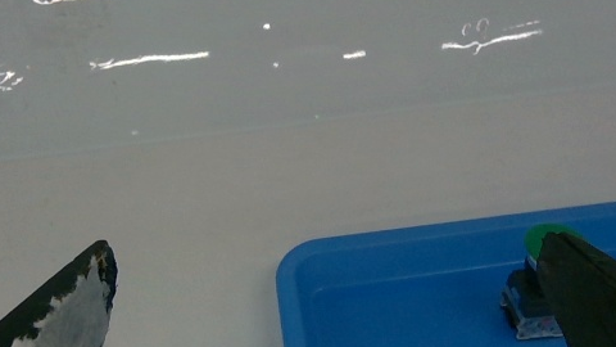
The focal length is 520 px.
- How far should the end effector advance along its axis to be level with the tray?
[1] 1.5 inches [2] 3.0 inches [3] 6.0 inches
- 3
- How far do I need to slide sideways to line up with the tray?
[1] right 2.7 inches [2] left 2.7 inches
- 1
- I'm the arm. In my wrist camera, how far is the tray above or below where I'm pointing?
[1] down 8.6 inches [2] up 8.6 inches
- 1
